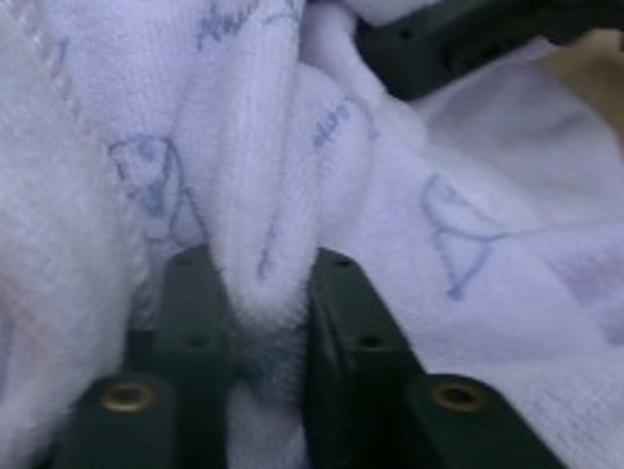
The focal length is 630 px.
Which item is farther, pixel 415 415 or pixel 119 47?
pixel 119 47

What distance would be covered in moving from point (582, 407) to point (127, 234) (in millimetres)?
74

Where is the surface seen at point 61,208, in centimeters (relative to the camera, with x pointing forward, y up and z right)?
(7.8, 0.3, -3.3)

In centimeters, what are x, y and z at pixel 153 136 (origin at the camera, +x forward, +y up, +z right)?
(11.1, 1.8, -2.9)

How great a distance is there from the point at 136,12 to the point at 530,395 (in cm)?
9.5

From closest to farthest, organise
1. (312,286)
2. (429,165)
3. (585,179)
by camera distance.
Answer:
(312,286) → (429,165) → (585,179)

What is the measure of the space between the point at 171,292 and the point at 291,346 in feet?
0.068

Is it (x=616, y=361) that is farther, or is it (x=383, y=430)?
(x=616, y=361)

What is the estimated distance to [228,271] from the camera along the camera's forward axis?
9.8cm

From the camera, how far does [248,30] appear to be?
121 millimetres

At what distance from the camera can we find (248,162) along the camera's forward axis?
0.104m

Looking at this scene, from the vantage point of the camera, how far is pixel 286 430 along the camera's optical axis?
93 mm

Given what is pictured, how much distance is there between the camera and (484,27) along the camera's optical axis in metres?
0.173

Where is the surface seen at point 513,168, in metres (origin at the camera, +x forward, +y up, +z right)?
(0.189, 0.018, 0.055)

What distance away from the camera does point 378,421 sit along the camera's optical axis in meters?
0.076

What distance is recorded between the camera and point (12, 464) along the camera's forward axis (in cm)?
6.2

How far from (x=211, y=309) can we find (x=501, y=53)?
5.13 inches

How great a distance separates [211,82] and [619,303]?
9.5 cm

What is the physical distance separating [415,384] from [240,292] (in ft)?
0.110

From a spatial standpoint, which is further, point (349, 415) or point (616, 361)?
point (616, 361)

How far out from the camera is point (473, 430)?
6.6cm

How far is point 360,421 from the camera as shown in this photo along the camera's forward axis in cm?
7.6

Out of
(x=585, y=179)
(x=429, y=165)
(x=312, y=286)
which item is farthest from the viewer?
(x=585, y=179)
